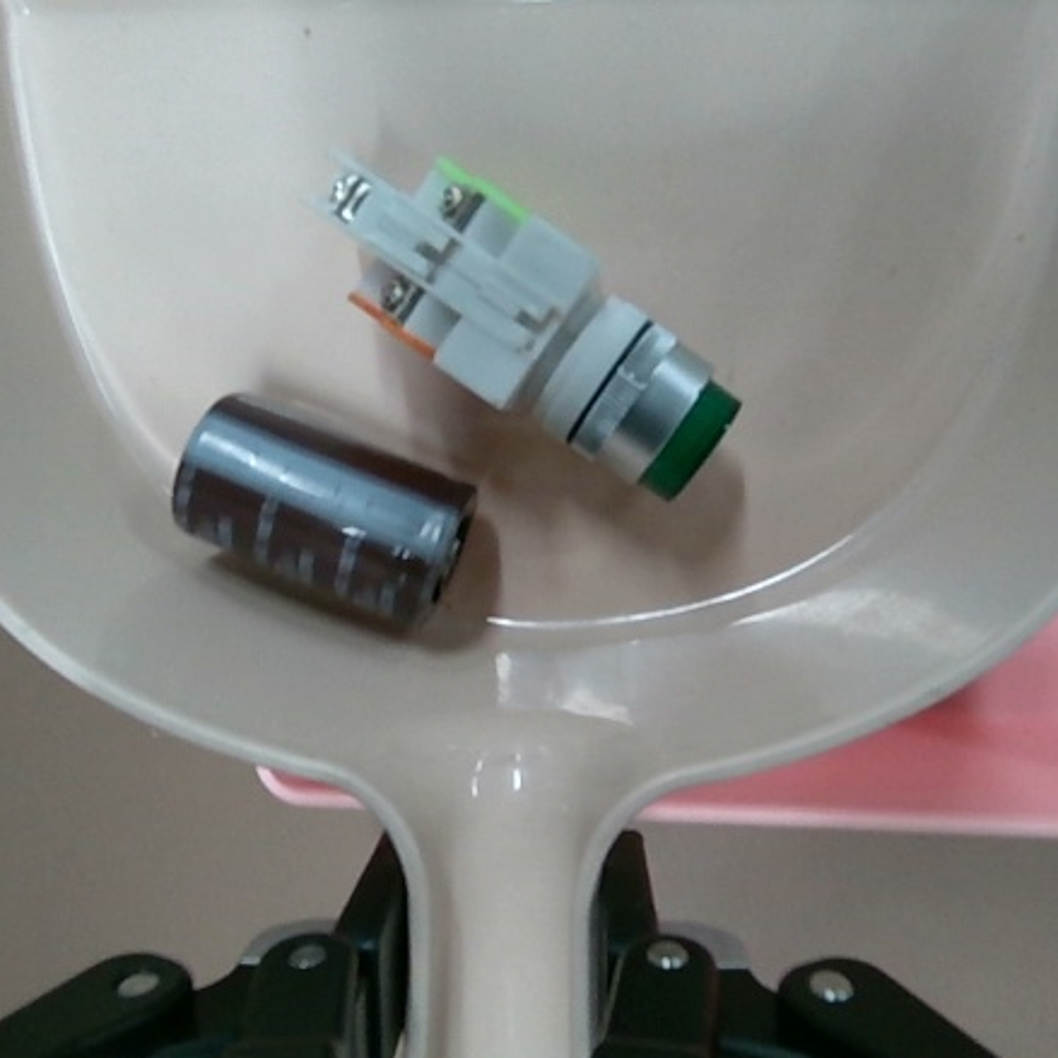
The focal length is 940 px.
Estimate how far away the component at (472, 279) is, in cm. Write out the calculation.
Actual size ≈ 9.6 cm
Endpoints: (337, 182), (710, 451)
Apparent size = √((710 - 337)² + (451 - 182)²) = 460 px
Distance from the camera = focal length × actual size / apparent size = 940 × 9.6 / 460 = 19.6 cm
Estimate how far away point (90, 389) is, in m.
0.203
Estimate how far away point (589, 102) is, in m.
0.203
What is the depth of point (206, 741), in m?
0.148
